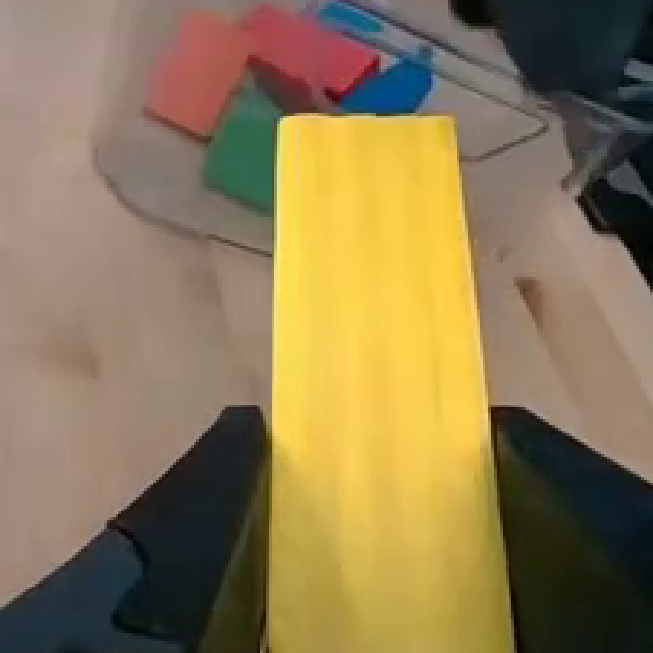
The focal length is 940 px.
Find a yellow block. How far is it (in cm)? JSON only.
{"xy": [391, 628], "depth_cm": 8.9}
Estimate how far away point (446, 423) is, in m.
0.10
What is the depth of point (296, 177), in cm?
11.6
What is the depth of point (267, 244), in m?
0.33
